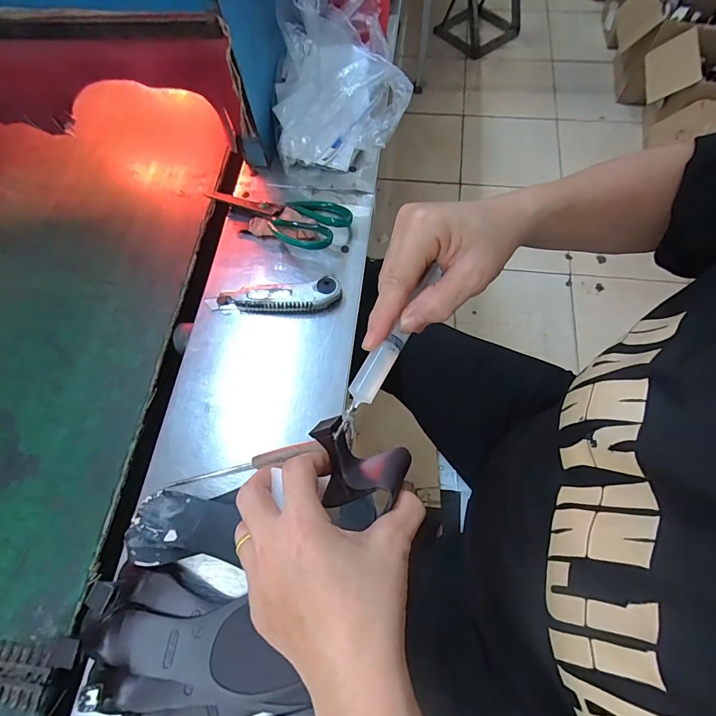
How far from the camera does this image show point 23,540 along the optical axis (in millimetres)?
415

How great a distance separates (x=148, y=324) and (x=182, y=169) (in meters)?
0.279

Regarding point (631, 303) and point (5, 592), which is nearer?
point (5, 592)

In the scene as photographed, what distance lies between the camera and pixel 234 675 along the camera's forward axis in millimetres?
333

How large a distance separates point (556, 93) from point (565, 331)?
1.299 meters

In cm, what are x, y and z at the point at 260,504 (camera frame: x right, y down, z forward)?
(-5.9, 8.9, 24.2)

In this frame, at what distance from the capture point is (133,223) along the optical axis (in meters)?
0.597

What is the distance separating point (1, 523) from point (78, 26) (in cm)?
54.3

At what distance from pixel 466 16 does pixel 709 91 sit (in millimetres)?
1340

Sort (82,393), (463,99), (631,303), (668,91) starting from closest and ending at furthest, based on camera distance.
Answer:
(82,393)
(631,303)
(668,91)
(463,99)

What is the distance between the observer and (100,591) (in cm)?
33.0

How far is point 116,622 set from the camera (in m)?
0.349

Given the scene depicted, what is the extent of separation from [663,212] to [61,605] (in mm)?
653

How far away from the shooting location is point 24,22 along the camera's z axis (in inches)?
17.27

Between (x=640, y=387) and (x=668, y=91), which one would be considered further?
(x=668, y=91)

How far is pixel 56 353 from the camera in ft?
1.644

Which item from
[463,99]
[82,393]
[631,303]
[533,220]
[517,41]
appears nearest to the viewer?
[533,220]

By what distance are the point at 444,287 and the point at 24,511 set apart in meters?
0.492

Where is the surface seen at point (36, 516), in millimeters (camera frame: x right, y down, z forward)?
(-343, 169, 424)

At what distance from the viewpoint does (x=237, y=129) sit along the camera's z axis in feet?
1.701

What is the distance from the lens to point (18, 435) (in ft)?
1.509

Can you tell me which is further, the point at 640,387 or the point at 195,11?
the point at 195,11

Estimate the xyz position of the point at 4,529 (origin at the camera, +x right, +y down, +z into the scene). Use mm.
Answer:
(-372, 181, 418)
